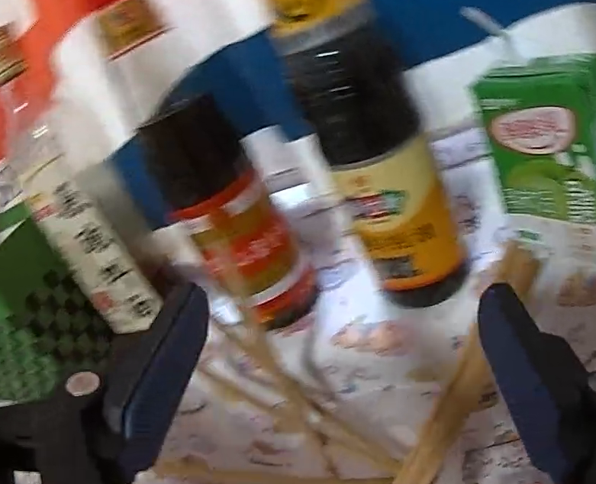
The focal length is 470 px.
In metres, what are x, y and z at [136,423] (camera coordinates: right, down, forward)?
(-0.030, 0.035, 0.080)

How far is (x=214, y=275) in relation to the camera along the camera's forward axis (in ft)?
0.95

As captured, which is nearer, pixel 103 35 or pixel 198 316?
pixel 198 316

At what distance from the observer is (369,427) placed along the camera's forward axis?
290 millimetres

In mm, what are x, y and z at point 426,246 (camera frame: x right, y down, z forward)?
(67, 3, 237)

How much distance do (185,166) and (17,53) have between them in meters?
0.14

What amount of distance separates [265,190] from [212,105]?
0.06m

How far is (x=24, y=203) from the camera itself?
390 mm

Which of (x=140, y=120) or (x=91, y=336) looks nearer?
(x=140, y=120)

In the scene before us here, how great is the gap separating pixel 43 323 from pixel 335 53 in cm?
26.8

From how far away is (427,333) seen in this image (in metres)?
0.25

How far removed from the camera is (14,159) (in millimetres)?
271

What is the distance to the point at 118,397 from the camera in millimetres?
81

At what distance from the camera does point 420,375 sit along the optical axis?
0.880 ft

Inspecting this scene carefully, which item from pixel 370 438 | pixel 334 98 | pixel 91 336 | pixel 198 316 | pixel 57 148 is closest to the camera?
pixel 198 316

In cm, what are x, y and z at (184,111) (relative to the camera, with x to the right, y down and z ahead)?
(-6.3, -6.9, 24.2)

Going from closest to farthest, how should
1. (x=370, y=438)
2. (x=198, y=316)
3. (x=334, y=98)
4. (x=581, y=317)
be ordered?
(x=198, y=316), (x=334, y=98), (x=581, y=317), (x=370, y=438)

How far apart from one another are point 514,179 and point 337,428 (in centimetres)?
18.0

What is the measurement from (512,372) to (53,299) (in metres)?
0.32

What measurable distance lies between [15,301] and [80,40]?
178mm

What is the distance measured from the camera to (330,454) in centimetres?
27.0

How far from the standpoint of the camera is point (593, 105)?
0.573 ft

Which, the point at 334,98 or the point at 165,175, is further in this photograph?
the point at 165,175
